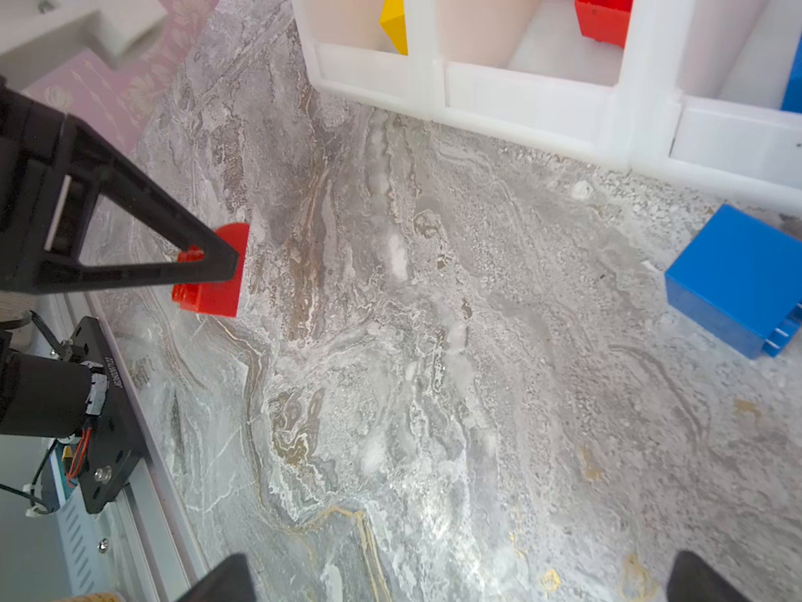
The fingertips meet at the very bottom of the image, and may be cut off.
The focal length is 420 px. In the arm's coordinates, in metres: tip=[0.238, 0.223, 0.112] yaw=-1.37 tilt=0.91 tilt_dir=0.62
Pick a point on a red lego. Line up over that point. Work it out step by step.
Red lego: at (200, 296)
Going straight down, the gripper lands at: (563, 537)
Gap right in the picture ~ -0.162 m
Gap up in the picture ~ 0.107 m
Picture right, in the arm's axes = (cos(yaw), sin(yaw)) = (cos(-1.37), sin(-1.37)) = (0.199, -0.980)
Picture up, in the arm's axes = (-sin(yaw), cos(yaw)) = (0.980, 0.199)
Move = gap right * picture right + gap up * picture up = -0.162 * (0.199, -0.980) + 0.107 * (0.980, 0.199) = (0.073, 0.180) m
Goal = tip + move = (0.238, 0.223) + (0.073, 0.180) = (0.311, 0.403) m
Length of the move = sqrt(0.073**2 + 0.180**2) = 0.194 m
Lined up before the move (within 0.02 m)? 0.194 >= 0.02, so no
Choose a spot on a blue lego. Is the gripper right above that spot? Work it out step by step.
Blue lego: at (748, 280)
Going straight down, the gripper lands at: (563, 537)
Gap right in the picture ~ 0.078 m
Gap up in the picture ~ 0.079 m
Picture right, in the arm's axes = (cos(yaw), sin(yaw)) = (cos(-1.37), sin(-1.37)) = (0.199, -0.980)
Picture up, in the arm's axes = (-sin(yaw), cos(yaw)) = (0.980, 0.199)
Move = gap right * picture right + gap up * picture up = 0.078 * (0.199, -0.980) + 0.079 * (0.980, 0.199) = (0.093, -0.061) m
Goal = tip + move = (0.238, 0.223) + (0.093, -0.061) = (0.331, 0.162) m
Length of the move = sqrt(0.093**2 + (-0.061)**2) = 0.111 m
Lined up (within 0.02 m)? 0.111 >= 0.02, so no
